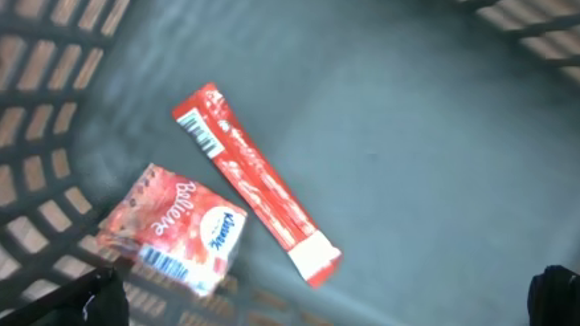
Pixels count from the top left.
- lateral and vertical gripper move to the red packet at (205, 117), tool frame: left 8.3 cm, then down 3.8 cm
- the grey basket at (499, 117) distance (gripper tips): 25.2 cm
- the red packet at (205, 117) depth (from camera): 27.9 cm
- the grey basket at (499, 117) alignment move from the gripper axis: right 12.0 cm, then down 5.1 cm
